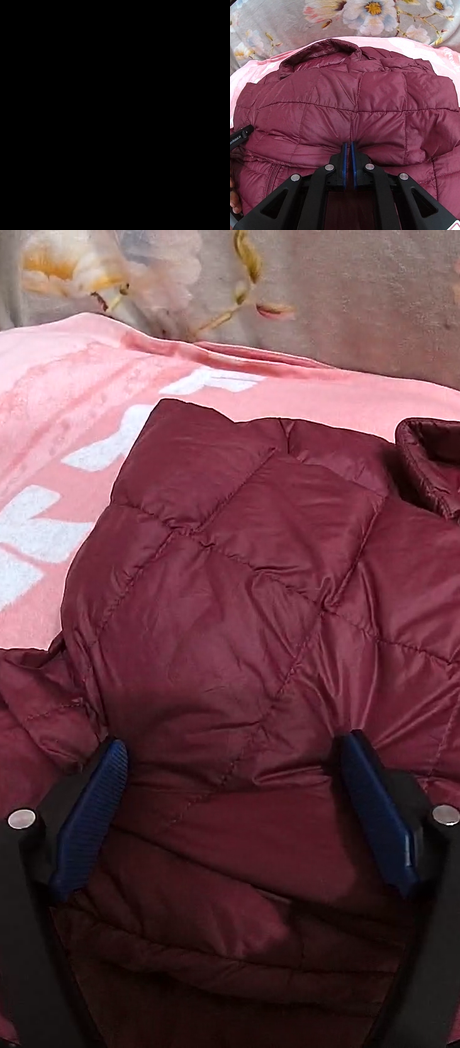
Depth to the jacket located at column 348, row 99, please.
A: 6.3 centimetres B: 12.8 centimetres C: 3.1 centimetres
B
Depth to the spot at column 421, row 89, please.
A: 3.2 centimetres B: 5.6 centimetres C: 9.8 centimetres D: 1.8 centimetres
C
Depth to the spot at column 330, row 130, please.
A: 6.7 centimetres B: 11.6 centimetres C: 20.0 centimetres
B
Depth to the spot at column 435, row 150, please.
A: 7.3 centimetres B: 10.6 centimetres
A
Depth to the spot at column 293, row 157, please.
A: 22.3 centimetres B: 10.2 centimetres C: 4.7 centimetres D: 2.1 centimetres
B
Depth to the spot at column 356, row 154, please.
A: 9.2 centimetres B: 41.9 centimetres C: 19.6 centimetres D: 4.3 centimetres
A
What's the depth of the spot at column 325, row 127 in this frame?
A: 24.3 centimetres B: 11.7 centimetres C: 5.6 centimetres
B
Not the pixel distance, the real one: how far is the spot at column 356, row 154 from the jacket located at column 348, row 99?
A: 10.2 centimetres B: 6.5 centimetres
B
